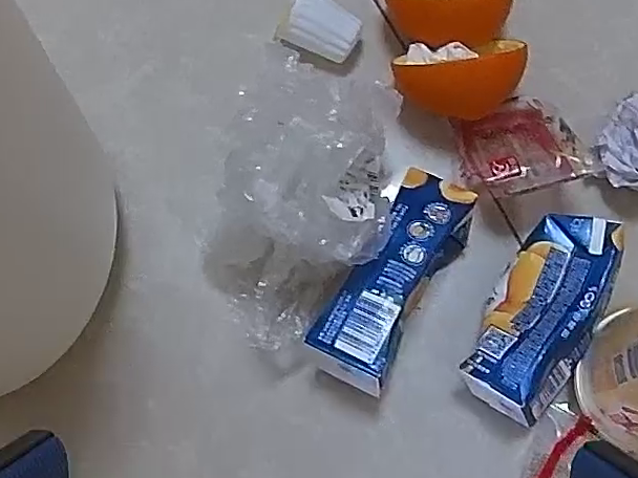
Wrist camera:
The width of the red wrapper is sixty-eight millimetres.
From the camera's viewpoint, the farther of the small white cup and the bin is the small white cup.
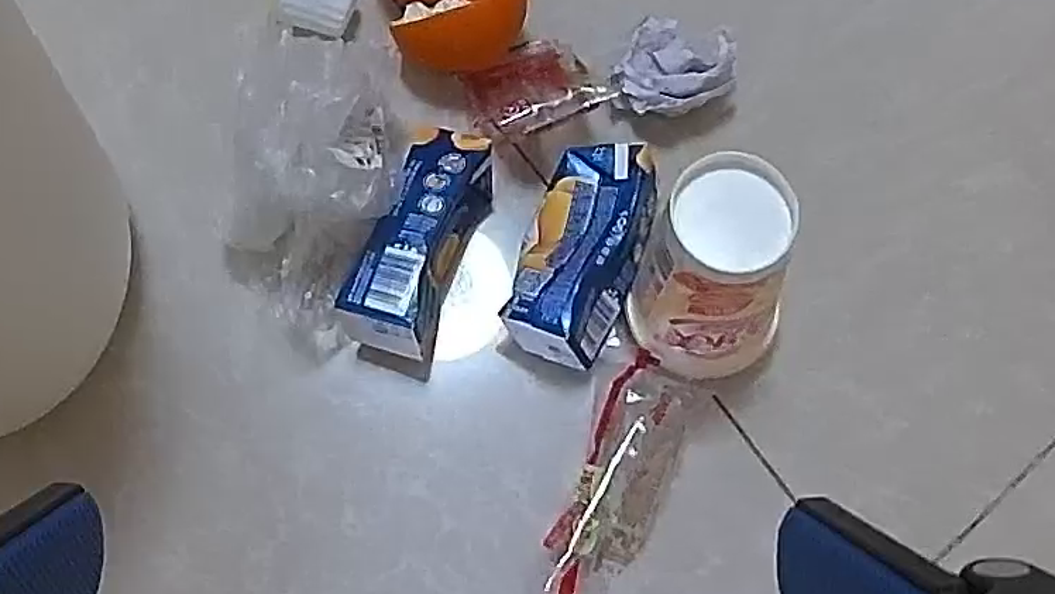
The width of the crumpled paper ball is seventy millimetres.
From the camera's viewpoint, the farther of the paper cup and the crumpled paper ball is the crumpled paper ball.
